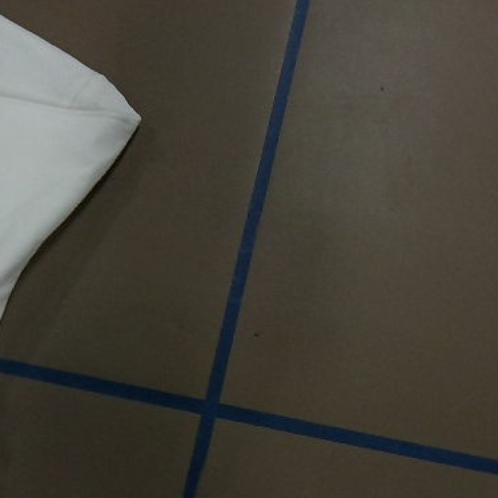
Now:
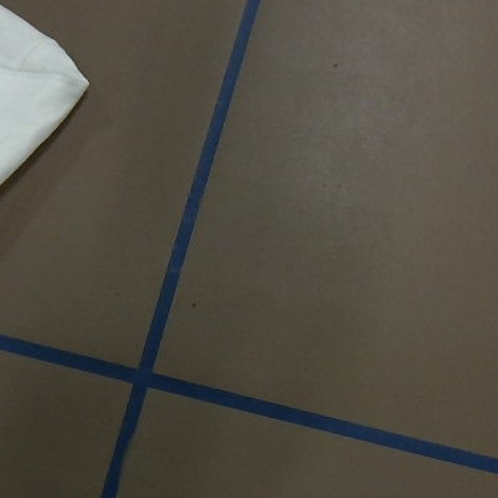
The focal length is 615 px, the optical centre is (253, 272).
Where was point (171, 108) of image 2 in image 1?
[221, 139]
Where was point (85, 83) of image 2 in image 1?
[138, 118]
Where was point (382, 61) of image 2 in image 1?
[428, 83]
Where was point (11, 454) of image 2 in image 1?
[86, 490]
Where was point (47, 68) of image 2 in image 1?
[99, 105]
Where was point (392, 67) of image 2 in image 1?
[437, 88]
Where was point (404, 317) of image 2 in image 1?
[463, 338]
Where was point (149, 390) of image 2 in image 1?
[217, 421]
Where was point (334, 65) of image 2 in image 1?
[380, 89]
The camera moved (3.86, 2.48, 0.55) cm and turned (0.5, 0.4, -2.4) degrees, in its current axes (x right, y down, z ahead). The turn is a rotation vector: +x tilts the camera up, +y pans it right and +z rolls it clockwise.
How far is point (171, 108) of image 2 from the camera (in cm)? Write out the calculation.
Match in image 1: (221, 139)
Lens distortion: small
Corrected for the turn = (221, 139) rotated by (-0.5, -0.4, 2.4) degrees = (222, 143)
Disparity in x = 222 - 171 = 51 px
Pixels from centre = 222 - 253 = -31 px
Depth = (focal length * move right - pixels from centre * move ahead) / disparity = (615 * 3.86 - (-31) * 0.55) / 51 = (2373.9 - (-17.05)) / 51 = 2390.95 / 51 = 46.9 cm
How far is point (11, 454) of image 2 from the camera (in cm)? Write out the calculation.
Match in image 1: (86, 490)
Lens distortion: small
Corrected for the turn = (86, 490) rotated by (-0.5, -0.4, 2.4) degrees = (72, 489)
Disparity in x = 72 - 11 = 61 px
Pixels from centre = 72 - 253 = -181 px
Depth = (focal length * move right - pixels from centre * move ahead) / disparity = (615 * 3.86 - (-181) * 0.55) / 61 = (2373.9 - (-99.55)) / 61 = 2473.45 / 61 = 40.5 cm
